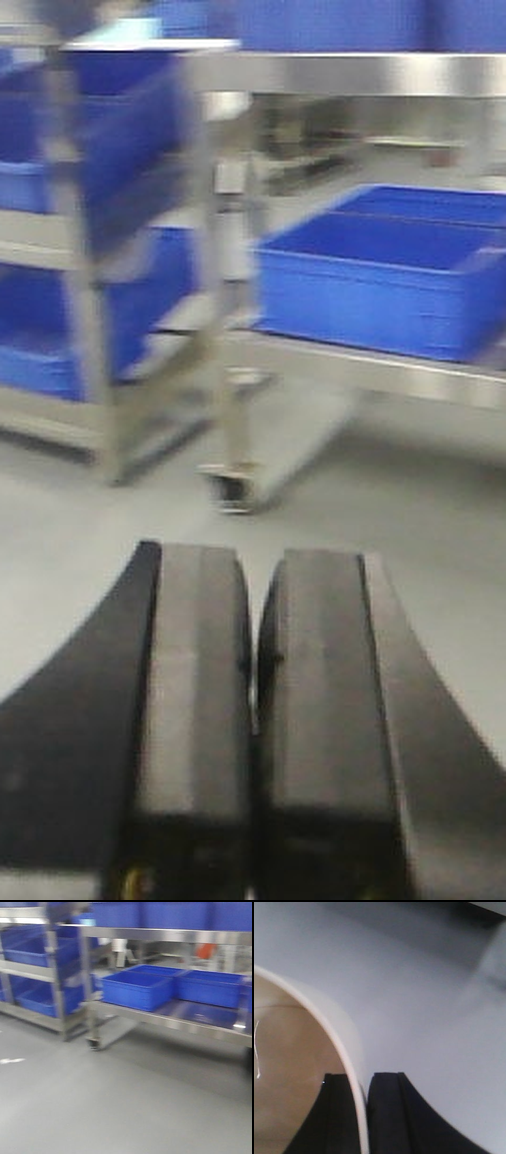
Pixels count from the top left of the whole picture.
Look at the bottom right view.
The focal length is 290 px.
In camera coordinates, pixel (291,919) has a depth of 1.59 m.
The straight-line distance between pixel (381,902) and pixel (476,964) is 0.68 m.
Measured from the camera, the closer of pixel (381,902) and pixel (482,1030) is pixel (482,1030).
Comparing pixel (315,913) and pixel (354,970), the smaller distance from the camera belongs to pixel (354,970).
